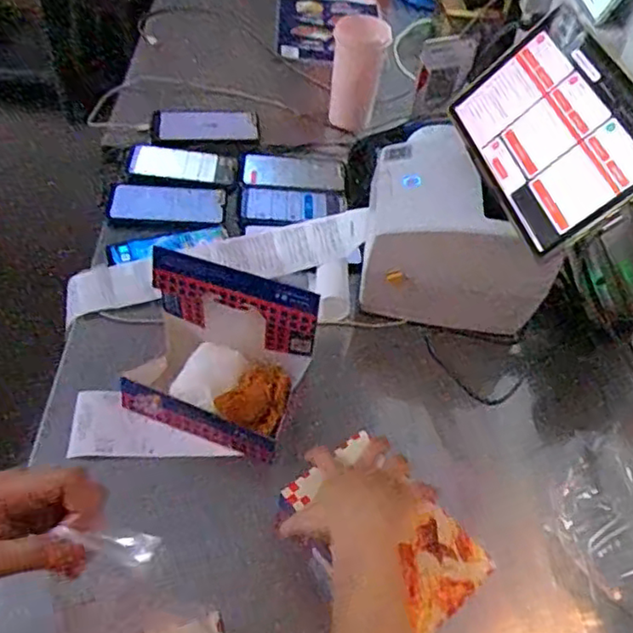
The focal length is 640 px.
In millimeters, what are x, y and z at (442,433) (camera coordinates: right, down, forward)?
(171, 159, 864)

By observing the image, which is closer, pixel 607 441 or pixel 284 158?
pixel 607 441

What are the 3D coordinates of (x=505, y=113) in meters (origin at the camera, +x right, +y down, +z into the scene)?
(0.209, -0.224, 0.705)

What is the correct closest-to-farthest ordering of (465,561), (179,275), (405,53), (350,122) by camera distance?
(465,561) < (179,275) < (350,122) < (405,53)

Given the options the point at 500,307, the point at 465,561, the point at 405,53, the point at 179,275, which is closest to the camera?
the point at 465,561

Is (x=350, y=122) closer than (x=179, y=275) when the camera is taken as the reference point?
No

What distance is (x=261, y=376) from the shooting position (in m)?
0.675

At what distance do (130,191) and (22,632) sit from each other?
58.7 cm

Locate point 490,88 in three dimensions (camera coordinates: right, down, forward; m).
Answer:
(0.200, -0.262, 0.732)

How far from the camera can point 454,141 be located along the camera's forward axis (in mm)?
739

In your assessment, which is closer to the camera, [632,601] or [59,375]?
[632,601]

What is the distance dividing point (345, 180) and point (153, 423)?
47.3 cm

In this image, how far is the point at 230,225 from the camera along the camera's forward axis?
86.1 cm

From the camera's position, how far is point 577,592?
605mm

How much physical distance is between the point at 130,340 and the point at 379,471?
1.079 feet

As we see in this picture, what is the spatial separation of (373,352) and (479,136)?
296 millimetres

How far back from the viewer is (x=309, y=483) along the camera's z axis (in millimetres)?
587

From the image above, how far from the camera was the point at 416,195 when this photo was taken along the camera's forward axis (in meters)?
0.746

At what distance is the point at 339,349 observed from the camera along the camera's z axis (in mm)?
829

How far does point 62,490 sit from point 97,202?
604 mm

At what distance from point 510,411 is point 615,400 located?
0.126 metres

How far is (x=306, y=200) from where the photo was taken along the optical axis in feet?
3.099

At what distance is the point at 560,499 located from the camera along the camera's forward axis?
25.46 inches
